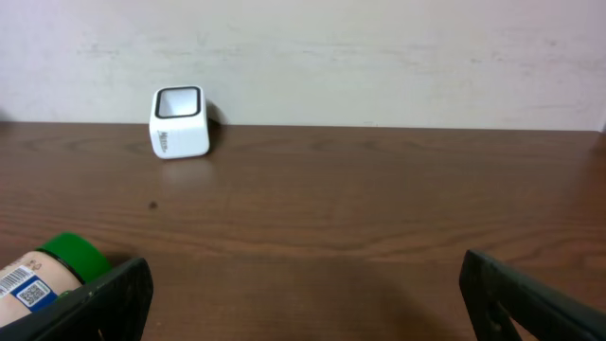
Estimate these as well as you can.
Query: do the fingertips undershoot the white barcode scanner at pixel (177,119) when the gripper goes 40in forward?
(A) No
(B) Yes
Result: A
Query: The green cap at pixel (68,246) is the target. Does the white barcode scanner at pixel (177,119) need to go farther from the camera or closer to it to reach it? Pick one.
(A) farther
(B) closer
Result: B
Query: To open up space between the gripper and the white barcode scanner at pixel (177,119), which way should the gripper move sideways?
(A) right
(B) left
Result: A
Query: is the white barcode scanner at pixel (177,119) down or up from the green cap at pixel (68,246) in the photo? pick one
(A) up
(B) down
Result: A
